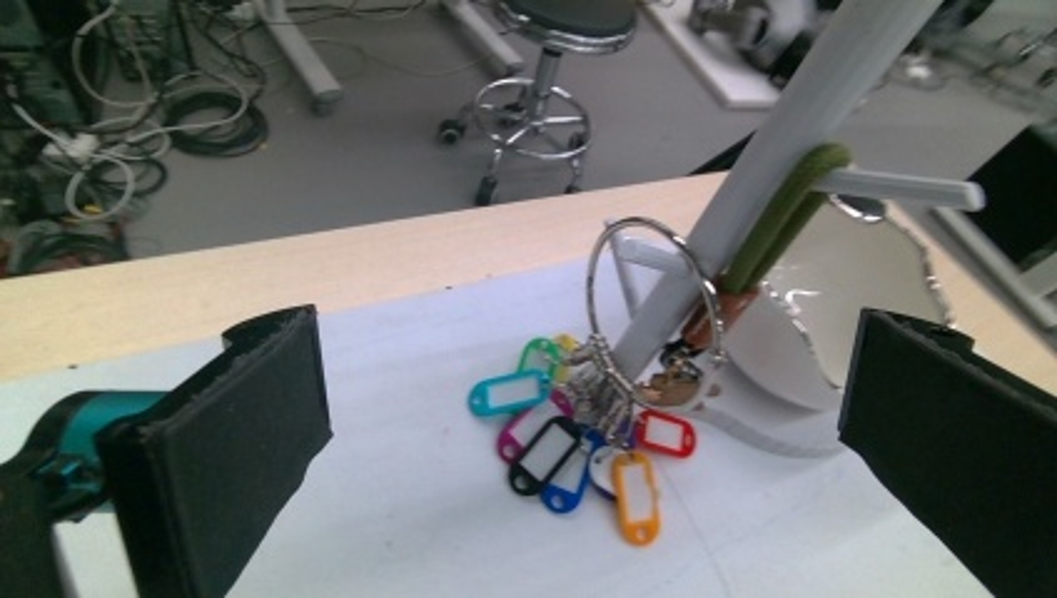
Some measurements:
- sensor-to-white post at pixel (876, 26) distance (m): 0.139
- the yellow plastic key tag at pixel (631, 467) estimated length (m): 0.048
